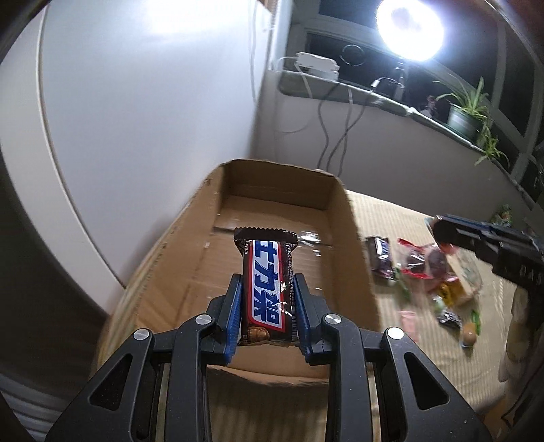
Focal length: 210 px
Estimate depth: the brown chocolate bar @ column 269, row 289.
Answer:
About 4.1in.
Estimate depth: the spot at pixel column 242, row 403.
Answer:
About 4.9in.
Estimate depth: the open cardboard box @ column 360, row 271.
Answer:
About 6.9in.
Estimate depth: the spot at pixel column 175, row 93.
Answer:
About 7.9in.
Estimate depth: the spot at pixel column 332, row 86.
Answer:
About 19.7in.
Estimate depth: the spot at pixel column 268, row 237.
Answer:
About 5.2in.
